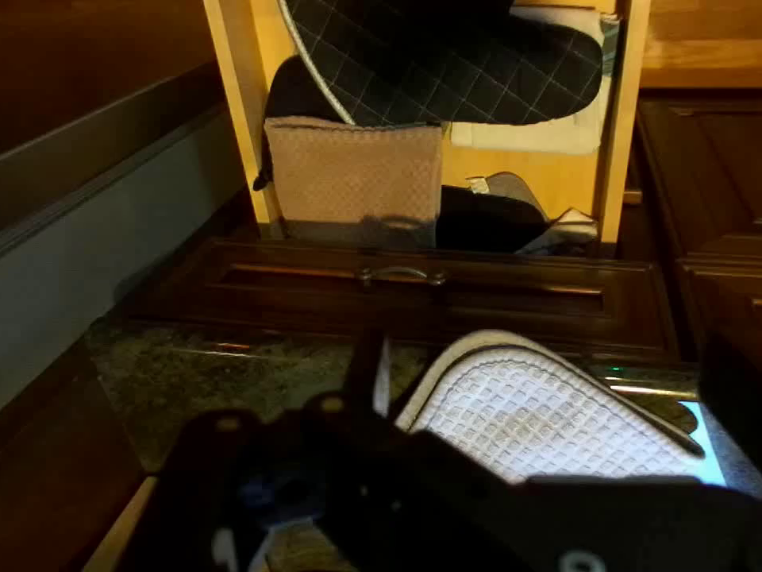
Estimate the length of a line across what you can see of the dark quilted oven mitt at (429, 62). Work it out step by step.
Actual size ~ 31.6 cm
Edge pixels: (305, 62), (601, 62)
Size in pixels = 601 - 305 = 296 px
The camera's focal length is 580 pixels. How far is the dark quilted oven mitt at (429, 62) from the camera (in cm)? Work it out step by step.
Depth = focal length * actual size / size in pixels = 580 * 31.6 / 296 = 61.9 cm
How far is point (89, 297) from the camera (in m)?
0.58
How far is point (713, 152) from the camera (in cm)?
80.9
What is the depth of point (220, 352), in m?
0.52
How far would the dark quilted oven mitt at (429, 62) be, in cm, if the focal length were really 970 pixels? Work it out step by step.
Depth = focal length * actual size / size in pixels = 970 * 31.6 / 296 = 103.6 cm
